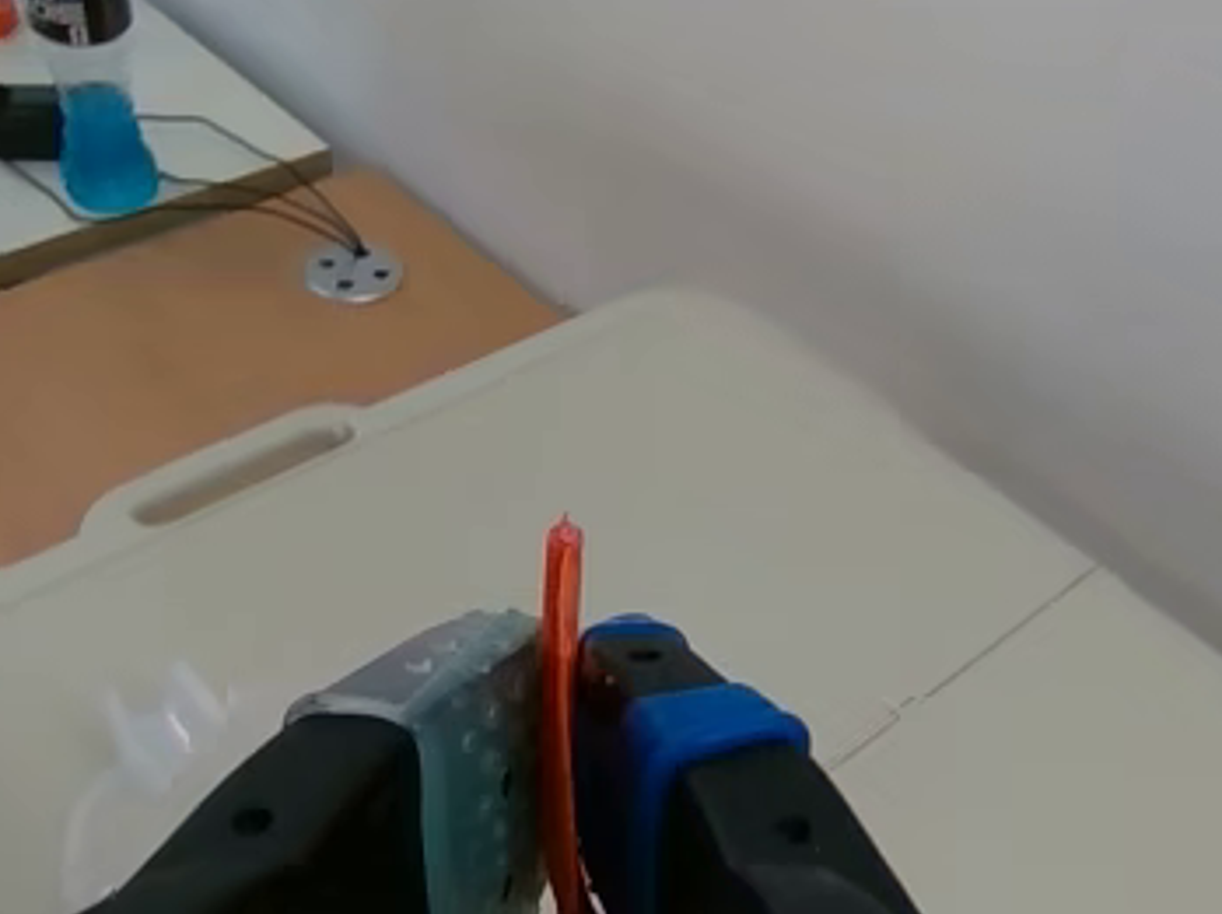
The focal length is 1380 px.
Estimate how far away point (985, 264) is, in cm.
75.8
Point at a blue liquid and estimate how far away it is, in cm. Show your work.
Location: (110, 176)
Endpoints: (110, 85), (110, 211)
Size in pixels = 211 - 85 = 126 px
True size ≈ 9.2 cm
Depth = focal length · true size / size in pixels = 1380 · 9.2 / 126 = 100.8 cm
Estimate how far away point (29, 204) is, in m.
1.036
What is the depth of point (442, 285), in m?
1.059
